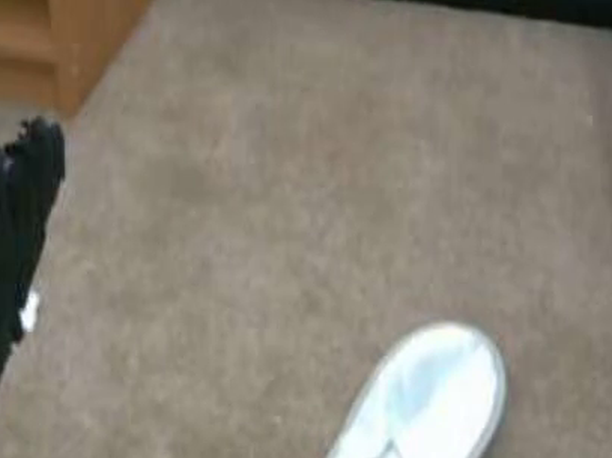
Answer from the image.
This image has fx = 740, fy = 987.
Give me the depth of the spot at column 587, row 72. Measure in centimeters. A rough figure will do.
The depth is 106 centimeters.
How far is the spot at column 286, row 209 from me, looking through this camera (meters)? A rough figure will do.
The spot at column 286, row 209 sits about 0.83 meters away.
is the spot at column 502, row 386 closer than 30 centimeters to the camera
No
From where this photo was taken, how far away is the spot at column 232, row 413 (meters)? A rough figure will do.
It's roughly 0.64 meters from the lens.
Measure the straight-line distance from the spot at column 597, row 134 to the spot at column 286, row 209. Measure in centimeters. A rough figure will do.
Close to 43 centimeters.
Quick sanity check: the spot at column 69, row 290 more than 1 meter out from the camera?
No
